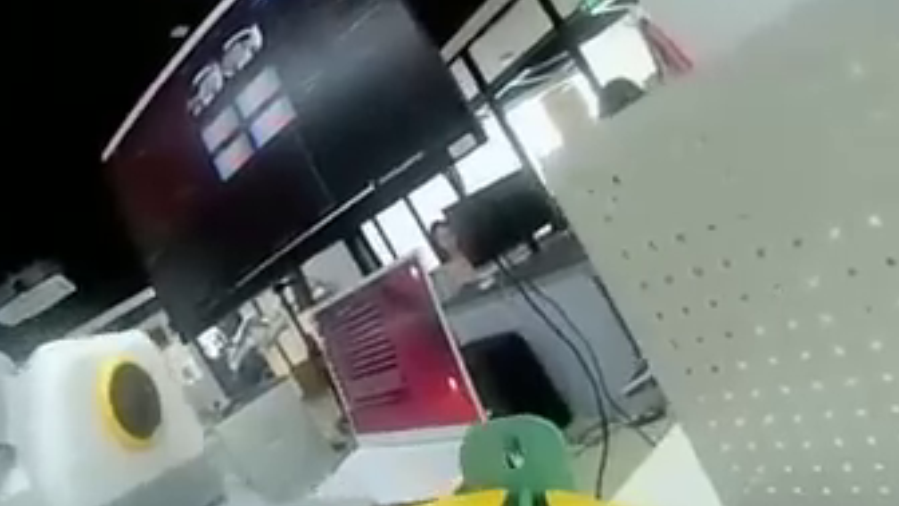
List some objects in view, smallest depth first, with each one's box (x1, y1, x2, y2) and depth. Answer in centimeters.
black office chair: [460, 332, 573, 428], 264.1 cm
black computer monitor: [444, 171, 565, 265], 292.2 cm

